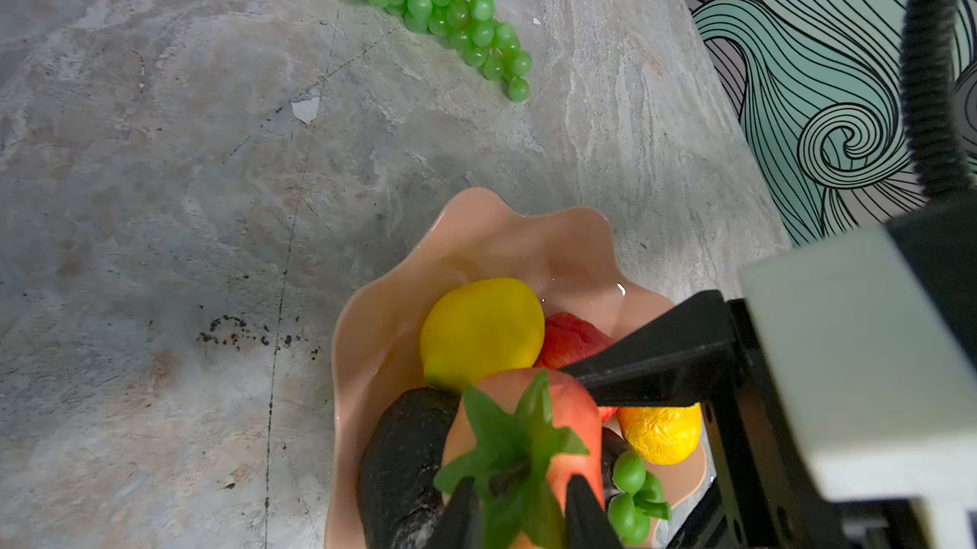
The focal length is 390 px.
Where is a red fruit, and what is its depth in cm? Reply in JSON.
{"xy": [574, 339], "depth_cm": 23.8}
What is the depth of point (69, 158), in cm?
19.4
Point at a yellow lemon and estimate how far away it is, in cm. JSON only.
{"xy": [484, 325], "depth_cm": 20.7}
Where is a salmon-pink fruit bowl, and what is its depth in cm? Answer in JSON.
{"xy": [480, 242], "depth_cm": 25.2}
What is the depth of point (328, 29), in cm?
27.9
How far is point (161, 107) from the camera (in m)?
0.22
